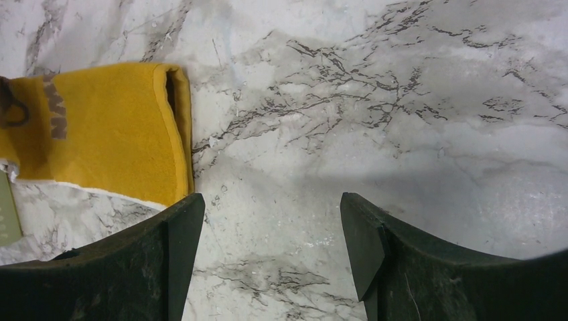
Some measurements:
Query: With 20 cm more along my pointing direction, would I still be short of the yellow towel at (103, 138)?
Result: No
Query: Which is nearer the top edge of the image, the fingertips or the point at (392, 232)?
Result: The fingertips are closer to the top edge than the point at (392, 232).
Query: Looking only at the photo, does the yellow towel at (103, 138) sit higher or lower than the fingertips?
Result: The yellow towel at (103, 138) is higher in the photo.
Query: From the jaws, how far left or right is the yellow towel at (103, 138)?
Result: Looks like 16.5 cm to the left.
